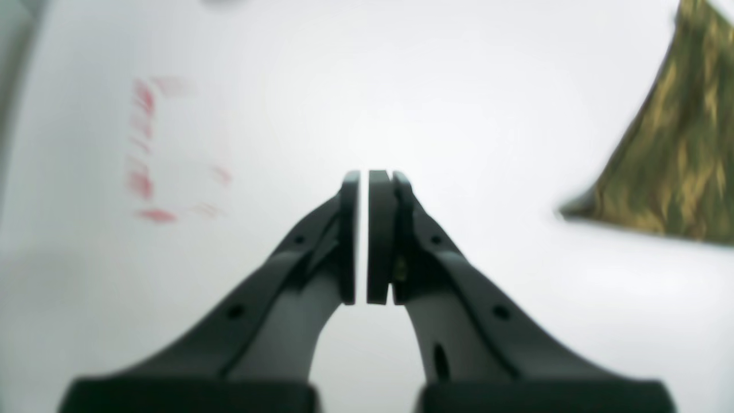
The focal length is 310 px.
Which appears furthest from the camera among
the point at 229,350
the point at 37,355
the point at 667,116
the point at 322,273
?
the point at 667,116

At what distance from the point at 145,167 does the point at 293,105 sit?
0.15 metres

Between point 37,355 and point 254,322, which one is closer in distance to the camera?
point 254,322

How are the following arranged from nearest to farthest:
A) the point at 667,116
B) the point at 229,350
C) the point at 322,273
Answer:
1. the point at 229,350
2. the point at 322,273
3. the point at 667,116

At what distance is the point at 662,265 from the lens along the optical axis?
0.989 feet

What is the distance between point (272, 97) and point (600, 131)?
0.34 meters

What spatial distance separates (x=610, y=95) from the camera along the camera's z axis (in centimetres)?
32.7

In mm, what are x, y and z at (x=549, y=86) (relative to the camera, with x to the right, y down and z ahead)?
(187, -131, 329)

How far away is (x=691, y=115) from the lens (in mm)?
334

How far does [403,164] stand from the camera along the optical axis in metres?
0.30

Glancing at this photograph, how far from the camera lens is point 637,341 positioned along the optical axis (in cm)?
28.6

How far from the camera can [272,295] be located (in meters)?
0.07

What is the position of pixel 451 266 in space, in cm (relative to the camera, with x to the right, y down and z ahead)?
(1.9, 1.4, 7.5)

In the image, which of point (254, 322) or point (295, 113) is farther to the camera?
point (295, 113)

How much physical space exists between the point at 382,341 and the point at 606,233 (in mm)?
243

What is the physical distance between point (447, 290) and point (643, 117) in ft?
1.28

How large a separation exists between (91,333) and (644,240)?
0.50m

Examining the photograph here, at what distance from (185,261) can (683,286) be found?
1.523ft

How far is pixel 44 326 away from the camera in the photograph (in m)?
0.24

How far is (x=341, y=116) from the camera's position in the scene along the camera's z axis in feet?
1.01

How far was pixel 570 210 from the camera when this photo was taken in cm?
30.7

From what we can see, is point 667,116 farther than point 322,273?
Yes

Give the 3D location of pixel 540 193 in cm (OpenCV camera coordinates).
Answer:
(16.5, -1.6, 30.7)
